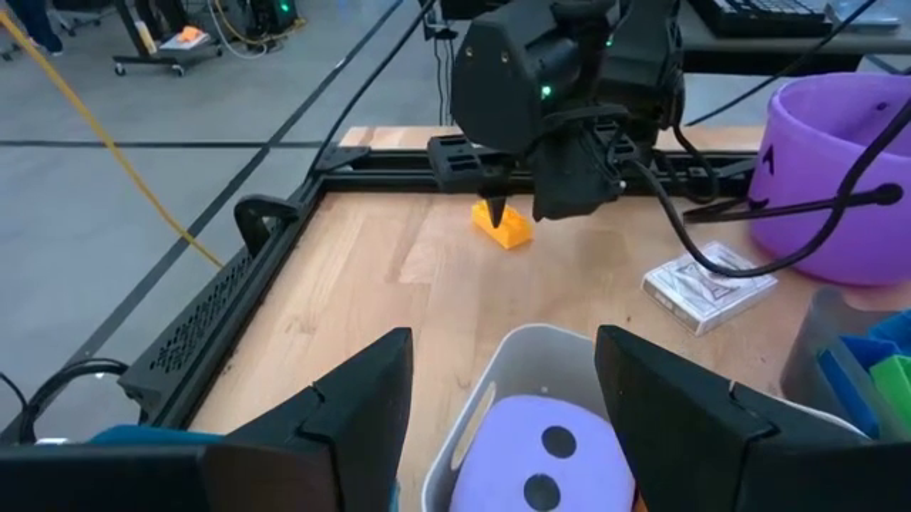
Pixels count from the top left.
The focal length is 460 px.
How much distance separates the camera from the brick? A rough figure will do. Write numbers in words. forty-seven centimetres
